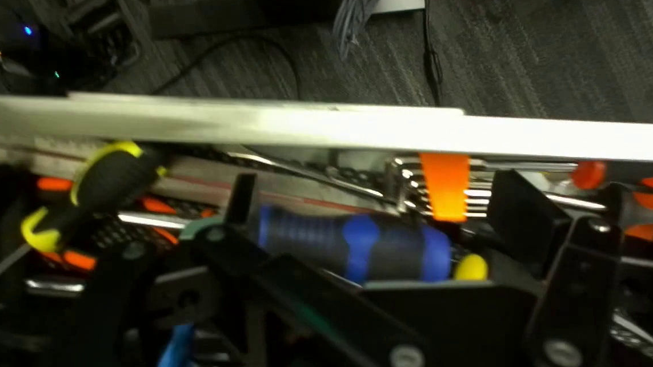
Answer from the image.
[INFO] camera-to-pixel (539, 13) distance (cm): 103.7
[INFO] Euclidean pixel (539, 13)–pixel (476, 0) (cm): 15.4
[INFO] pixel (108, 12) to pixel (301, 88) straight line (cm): 54.9
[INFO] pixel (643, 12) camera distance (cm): 102.0
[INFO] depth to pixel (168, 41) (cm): 112.8
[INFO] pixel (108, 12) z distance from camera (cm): 108.6
